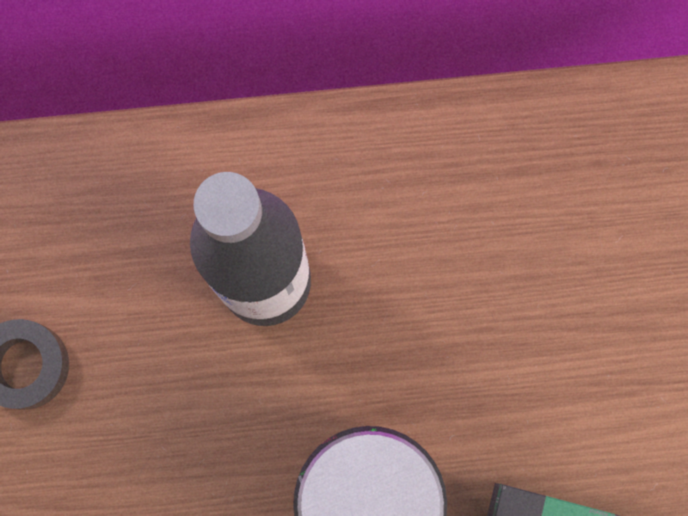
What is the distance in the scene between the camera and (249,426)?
0.738 m

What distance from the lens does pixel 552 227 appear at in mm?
758

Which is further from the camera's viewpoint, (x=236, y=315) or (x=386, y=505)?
(x=236, y=315)

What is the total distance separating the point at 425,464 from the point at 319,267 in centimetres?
19.0

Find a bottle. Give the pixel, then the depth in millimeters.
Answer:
[249,249], 566 millimeters

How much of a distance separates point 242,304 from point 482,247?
0.189m

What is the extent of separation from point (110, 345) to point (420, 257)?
0.211m

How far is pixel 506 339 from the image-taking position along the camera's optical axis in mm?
746

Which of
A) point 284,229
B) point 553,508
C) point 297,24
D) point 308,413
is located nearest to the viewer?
point 284,229

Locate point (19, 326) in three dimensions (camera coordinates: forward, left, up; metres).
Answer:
(0.731, 0.207, -0.043)

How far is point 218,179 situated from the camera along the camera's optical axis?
52.9cm

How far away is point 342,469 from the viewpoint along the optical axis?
606 millimetres

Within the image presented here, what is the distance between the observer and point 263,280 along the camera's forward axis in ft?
1.976

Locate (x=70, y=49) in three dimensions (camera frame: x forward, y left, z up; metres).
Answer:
(0.947, 0.226, 0.172)

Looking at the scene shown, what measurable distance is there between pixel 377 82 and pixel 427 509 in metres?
0.588

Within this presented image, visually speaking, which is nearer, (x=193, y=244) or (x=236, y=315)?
(x=193, y=244)

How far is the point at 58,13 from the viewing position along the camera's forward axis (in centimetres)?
87.3

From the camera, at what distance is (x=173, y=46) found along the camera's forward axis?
962 mm
